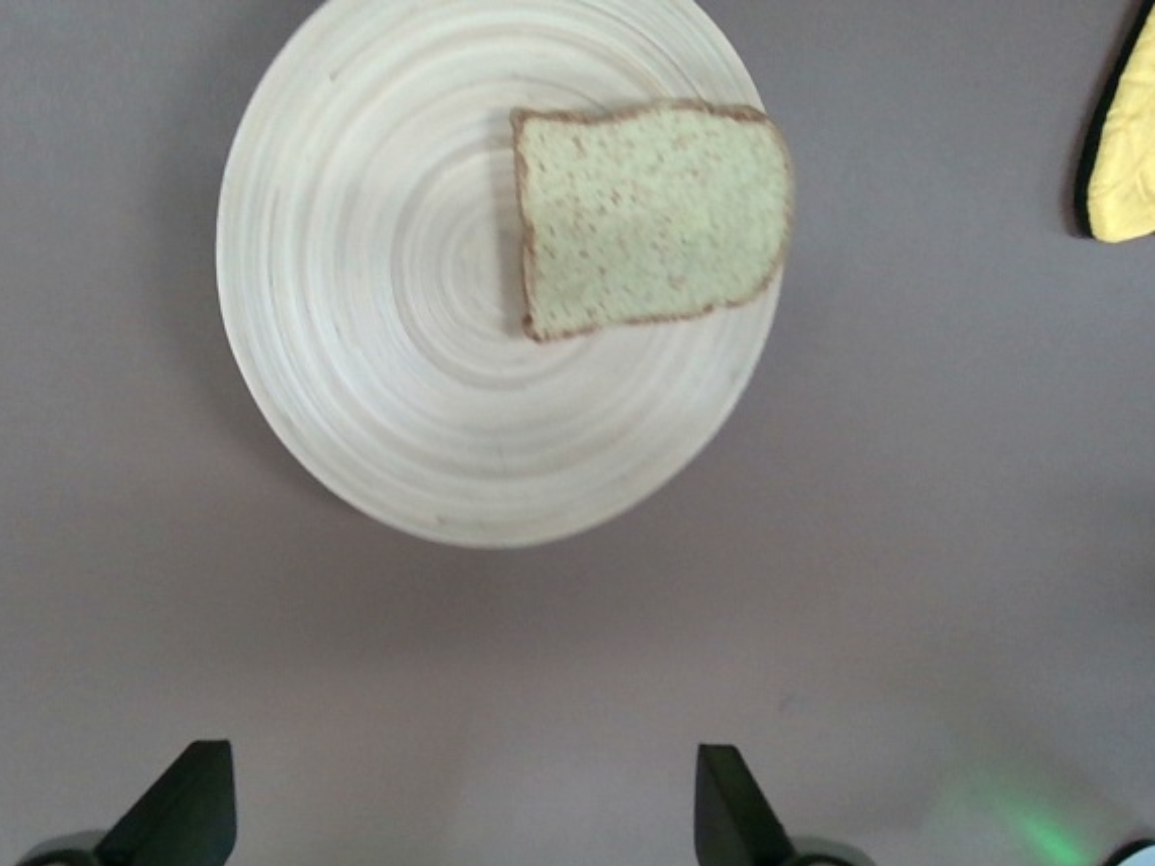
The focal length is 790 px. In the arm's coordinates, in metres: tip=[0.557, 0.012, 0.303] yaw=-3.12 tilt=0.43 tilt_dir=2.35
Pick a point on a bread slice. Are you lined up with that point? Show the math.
Bread slice: pixel (658, 207)
Spot straight below the gripper: (329, 418)
Gap right in the picture ≈ 0.179 m
Gap up in the picture ≈ 0.099 m
Picture right, in the arm's axes = (cos(yaw), sin(yaw)) = (cos(-3.12), sin(-3.12)) = (-1.000, -0.022)
Picture up, in the arm's axes = (-sin(yaw), cos(yaw)) = (0.022, -1.000)
Move = gap right × picture right + gap up × picture up = 0.179 × (-1.000, -0.022) + 0.099 × (0.022, -1.000) = (-0.177, -0.103) m
New position = tip + move = (0.557, 0.012) + (-0.177, -0.103) = (0.380, -0.091) m
Distance to move = √((-0.177)² + (-0.103)²) = 0.205 m
Lined up (within 0.02 m)? 0.205 ≥ 0.02, so no
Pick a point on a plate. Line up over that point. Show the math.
Plate: pixel (371, 223)
Spot straight below the gripper: (329, 418)
Gap right in the picture ≈ 0.032 m
Gap up in the picture ≈ 0.096 m
Picture right, in the arm's axes = (cos(yaw), sin(yaw)) = (cos(-3.12), sin(-3.12)) = (-1.000, -0.022)
Picture up, in the arm's axes = (-sin(yaw), cos(yaw)) = (0.022, -1.000)
Move = gap right × picture right + gap up × picture up = 0.032 × (-1.000, -0.022) + 0.096 × (0.022, -1.000) = (-0.030, -0.097) m
New position = tip + move = (0.557, 0.012) + (-0.030, -0.097) = (0.527, -0.085) m
Distance to move = √((-0.030)² + (-0.097)²) = 0.102 m
Lined up before moving (within 0.02 m)? 0.102 ≥ 0.02, so no
